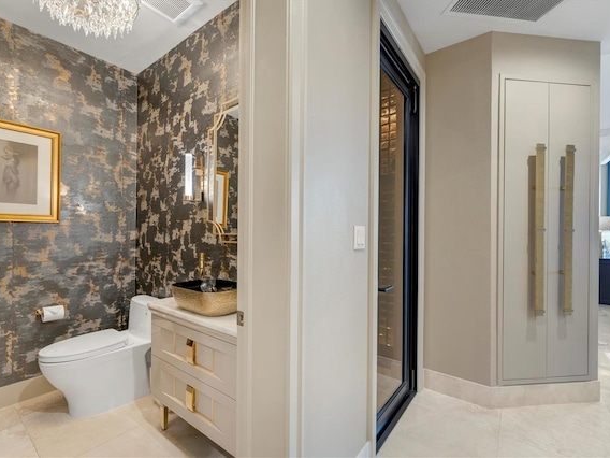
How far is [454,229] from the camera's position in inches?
92.8

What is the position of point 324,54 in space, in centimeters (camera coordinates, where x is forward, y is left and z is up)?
(121, -8, 67)

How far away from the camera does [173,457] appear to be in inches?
67.1

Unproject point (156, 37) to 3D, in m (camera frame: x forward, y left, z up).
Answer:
(2.47, 1.18, 1.52)

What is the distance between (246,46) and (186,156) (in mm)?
1457

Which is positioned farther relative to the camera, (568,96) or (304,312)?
(568,96)

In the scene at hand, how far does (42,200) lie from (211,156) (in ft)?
4.57

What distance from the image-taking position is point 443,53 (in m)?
2.41

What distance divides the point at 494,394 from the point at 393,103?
2100 millimetres

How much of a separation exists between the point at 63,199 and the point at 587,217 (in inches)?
157

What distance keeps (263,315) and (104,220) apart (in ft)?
7.92

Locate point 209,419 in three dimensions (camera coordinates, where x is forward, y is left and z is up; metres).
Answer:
(1.55, 0.47, -0.94)

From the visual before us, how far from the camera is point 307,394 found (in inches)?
44.6

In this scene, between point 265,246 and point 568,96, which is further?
point 568,96

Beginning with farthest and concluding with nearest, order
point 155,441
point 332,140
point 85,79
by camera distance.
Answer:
point 85,79, point 155,441, point 332,140

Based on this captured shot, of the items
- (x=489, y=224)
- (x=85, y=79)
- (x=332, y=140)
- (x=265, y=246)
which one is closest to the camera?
(x=265, y=246)

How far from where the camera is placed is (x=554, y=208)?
2.24 meters

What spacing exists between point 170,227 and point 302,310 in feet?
6.43

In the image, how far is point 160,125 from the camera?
276cm

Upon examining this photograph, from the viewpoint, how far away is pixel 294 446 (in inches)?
41.1

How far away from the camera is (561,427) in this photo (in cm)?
198

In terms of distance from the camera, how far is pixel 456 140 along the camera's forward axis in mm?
2343

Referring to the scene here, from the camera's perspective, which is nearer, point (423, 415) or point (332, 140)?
point (332, 140)
